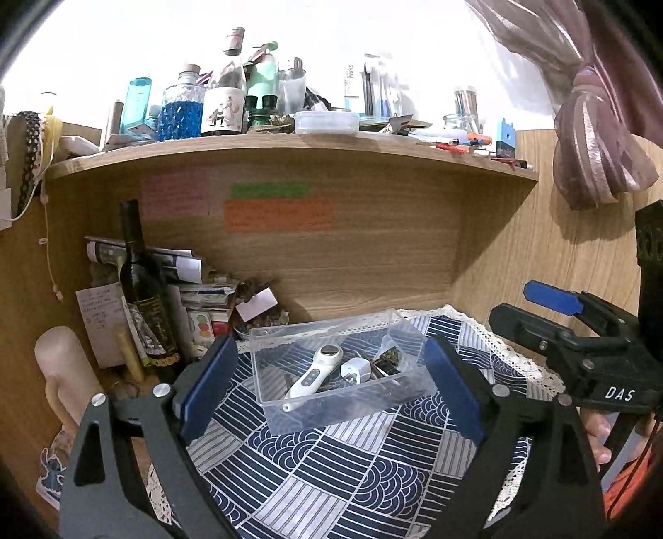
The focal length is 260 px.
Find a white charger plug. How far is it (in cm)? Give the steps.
Location: (356, 369)
Edges: (340, 371), (371, 371)
Size in pixels = 371 - 340 = 31 px
Real size ~ 4.6 cm
Depth = focal length * real size / size in pixels = 260 * 4.6 / 31 = 38.6 cm
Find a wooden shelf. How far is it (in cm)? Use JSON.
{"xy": [291, 141], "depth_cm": 22.9}
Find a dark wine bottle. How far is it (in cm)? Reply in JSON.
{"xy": [144, 298], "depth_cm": 26.8}
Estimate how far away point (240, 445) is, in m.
0.243
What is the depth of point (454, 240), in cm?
56.2
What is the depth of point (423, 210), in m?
0.519
